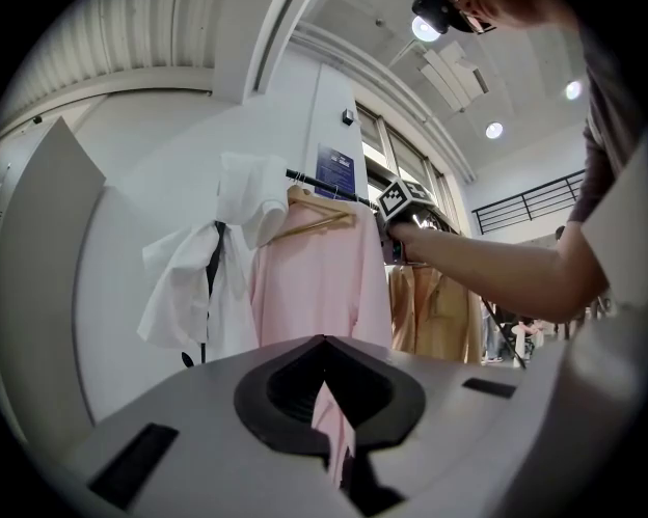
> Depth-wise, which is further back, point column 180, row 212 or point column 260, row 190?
point column 180, row 212
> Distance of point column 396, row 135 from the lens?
about 2.826 m
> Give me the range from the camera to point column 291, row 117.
about 0.959 m
